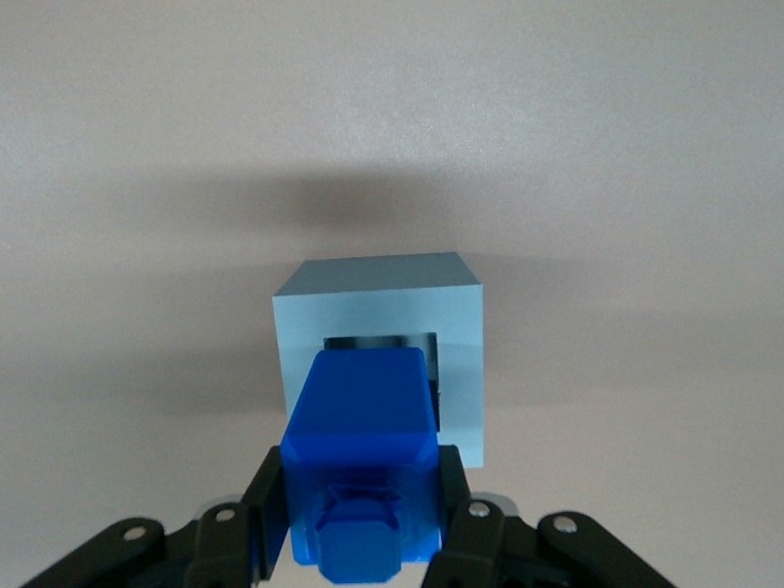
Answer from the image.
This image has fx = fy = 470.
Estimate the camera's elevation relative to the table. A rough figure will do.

27 centimetres

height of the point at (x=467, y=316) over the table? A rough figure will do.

8 centimetres

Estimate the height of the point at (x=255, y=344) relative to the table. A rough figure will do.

0 centimetres

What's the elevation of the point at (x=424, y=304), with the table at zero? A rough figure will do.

8 centimetres

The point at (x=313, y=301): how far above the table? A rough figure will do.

8 centimetres

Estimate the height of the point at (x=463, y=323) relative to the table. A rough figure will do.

8 centimetres

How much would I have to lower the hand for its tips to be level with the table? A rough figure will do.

14 centimetres

